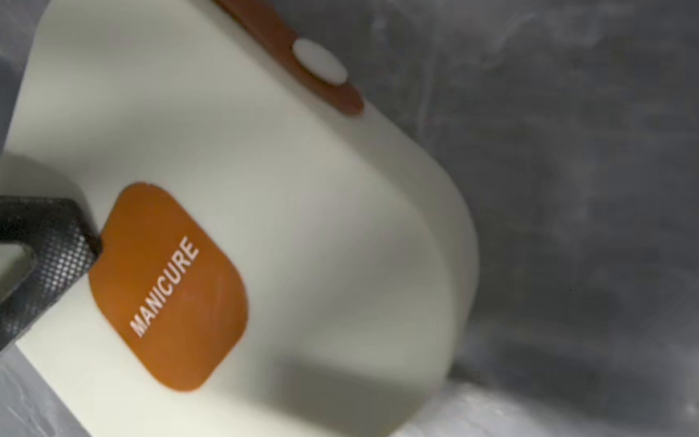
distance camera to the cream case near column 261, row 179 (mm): 102
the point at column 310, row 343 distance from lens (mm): 103
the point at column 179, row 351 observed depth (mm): 113
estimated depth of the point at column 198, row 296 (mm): 109
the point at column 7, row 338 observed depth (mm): 116
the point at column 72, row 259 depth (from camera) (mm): 113
